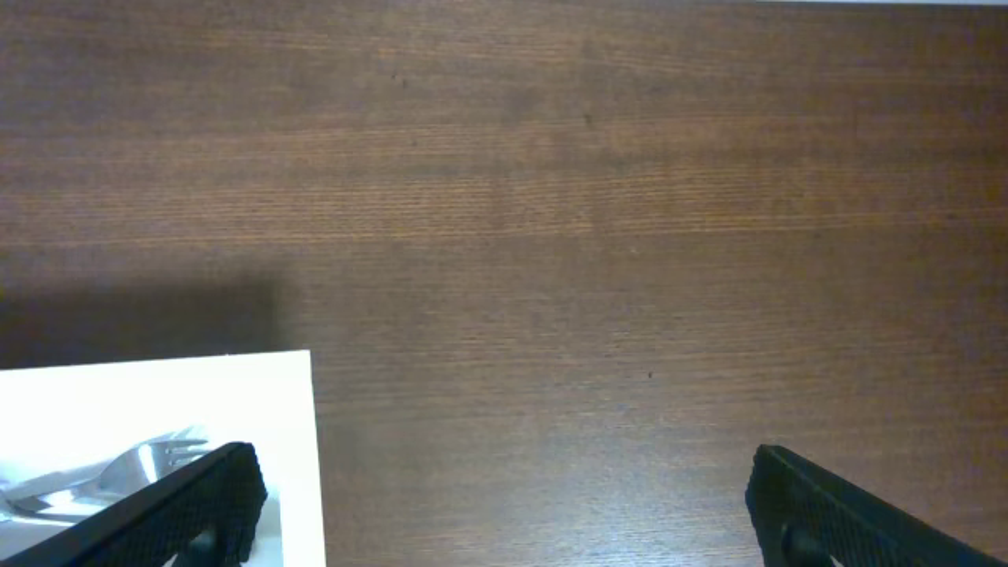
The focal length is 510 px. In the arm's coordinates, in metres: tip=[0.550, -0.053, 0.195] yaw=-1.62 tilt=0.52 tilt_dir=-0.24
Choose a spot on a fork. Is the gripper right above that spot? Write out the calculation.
Fork: pixel (148, 462)
Where the gripper would land: (462, 369)
Offset right in the picture ~ -0.168 m
Offset up in the picture ~ -0.049 m
Picture right, in the arm's axes = (cos(yaw), sin(yaw)) = (cos(-1.62), sin(-1.62)) = (-0.049, -0.999)
Picture up, in the arm's axes = (-sin(yaw), cos(yaw)) = (0.999, -0.049)
Move = offset right * picture right + offset up * picture up = -0.168 * (-0.049, -0.999) + (-0.049) * (0.999, -0.049) = (-0.041, 0.170) m
Target = tip + move = (0.550, -0.053) + (-0.041, 0.170) = (0.509, 0.117) m
Distance to move = sqrt((-0.041)**2 + 0.170**2) = 0.175 m
Lined up (within 0.02 m)? 0.175 >= 0.02, so no
